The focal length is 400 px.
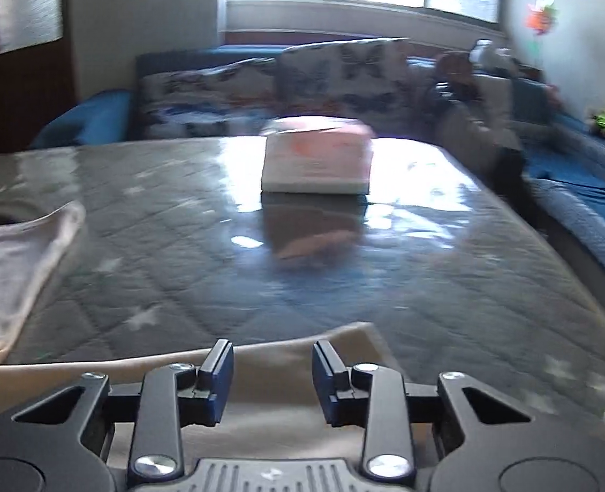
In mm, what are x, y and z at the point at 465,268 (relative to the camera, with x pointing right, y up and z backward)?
(132, -18, -301)

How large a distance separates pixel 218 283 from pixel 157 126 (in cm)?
142.3

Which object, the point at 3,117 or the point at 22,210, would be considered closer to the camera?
the point at 22,210

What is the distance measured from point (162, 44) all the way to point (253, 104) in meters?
0.600

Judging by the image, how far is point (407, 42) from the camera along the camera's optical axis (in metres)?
1.697

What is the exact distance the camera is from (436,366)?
0.699 feet

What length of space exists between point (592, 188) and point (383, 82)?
1.089m

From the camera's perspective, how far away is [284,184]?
38.8 centimetres

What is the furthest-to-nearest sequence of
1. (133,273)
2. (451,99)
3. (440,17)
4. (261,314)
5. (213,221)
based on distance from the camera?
(440,17) > (451,99) > (213,221) > (133,273) > (261,314)

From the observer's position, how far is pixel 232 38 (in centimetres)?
191.5

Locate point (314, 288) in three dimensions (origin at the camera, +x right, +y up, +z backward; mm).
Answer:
(8, -29, -271)

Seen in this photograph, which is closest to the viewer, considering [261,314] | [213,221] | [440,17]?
[261,314]

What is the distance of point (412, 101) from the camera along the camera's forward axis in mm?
1767

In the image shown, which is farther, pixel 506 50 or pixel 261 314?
pixel 506 50

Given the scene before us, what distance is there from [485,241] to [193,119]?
142.4 cm

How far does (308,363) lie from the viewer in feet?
0.689

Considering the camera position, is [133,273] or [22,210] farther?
[22,210]

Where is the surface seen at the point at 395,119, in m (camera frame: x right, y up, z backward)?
(0.444, 0.591, -1.766)

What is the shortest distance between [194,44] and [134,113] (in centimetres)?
48.1

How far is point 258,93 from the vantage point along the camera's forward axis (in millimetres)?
1678

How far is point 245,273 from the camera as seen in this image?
0.281 meters

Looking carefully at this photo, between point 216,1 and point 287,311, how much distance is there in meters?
1.927

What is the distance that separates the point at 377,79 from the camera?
1.711m
